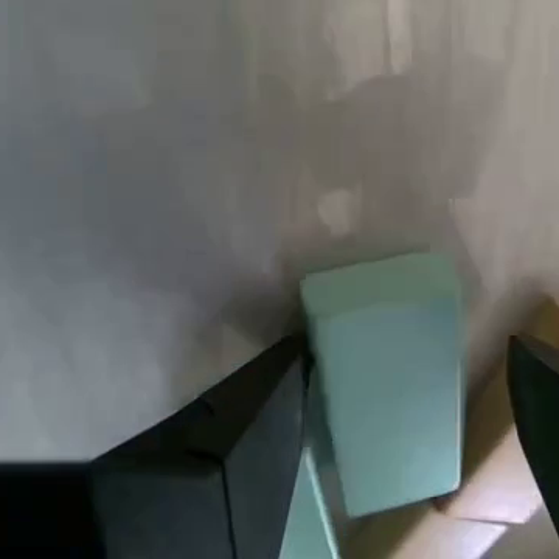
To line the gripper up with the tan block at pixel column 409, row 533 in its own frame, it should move 0.4 cm to the right and 5.8 cm down.
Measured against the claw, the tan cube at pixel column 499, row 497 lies right.
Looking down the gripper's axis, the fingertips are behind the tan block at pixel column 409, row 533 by 1.0 cm.
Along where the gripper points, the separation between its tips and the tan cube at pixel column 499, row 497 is 1.1 cm.
